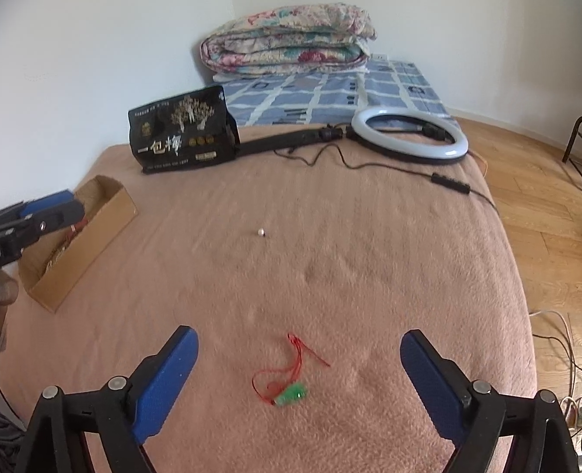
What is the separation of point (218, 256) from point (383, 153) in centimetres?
33.7

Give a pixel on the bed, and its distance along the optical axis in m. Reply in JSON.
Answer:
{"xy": [338, 221], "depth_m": 0.356}

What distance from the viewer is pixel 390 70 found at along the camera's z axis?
1010 millimetres

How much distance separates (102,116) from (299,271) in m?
0.824

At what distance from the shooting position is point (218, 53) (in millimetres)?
971

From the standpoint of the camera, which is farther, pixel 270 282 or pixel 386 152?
pixel 386 152

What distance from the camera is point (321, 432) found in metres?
0.186

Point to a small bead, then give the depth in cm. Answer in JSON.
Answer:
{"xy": [261, 233], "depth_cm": 35.0}

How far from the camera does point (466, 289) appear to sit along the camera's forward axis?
0.257m

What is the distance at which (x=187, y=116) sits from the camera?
0.465 metres

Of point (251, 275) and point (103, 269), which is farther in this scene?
point (103, 269)

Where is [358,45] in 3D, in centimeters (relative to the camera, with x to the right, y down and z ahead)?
(26.4, -77.2, 85.5)

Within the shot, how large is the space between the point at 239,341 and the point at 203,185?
1.004 feet

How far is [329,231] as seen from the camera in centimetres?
34.5

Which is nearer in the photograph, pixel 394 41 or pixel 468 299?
pixel 468 299

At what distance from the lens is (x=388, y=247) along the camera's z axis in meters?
0.314

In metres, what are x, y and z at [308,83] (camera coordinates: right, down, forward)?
(0.061, -0.573, 0.885)

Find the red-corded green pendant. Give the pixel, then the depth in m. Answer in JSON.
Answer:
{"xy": [291, 392], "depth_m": 0.216}

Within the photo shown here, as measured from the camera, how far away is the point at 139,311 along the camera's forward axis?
29.4 centimetres

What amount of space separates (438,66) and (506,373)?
1610 millimetres
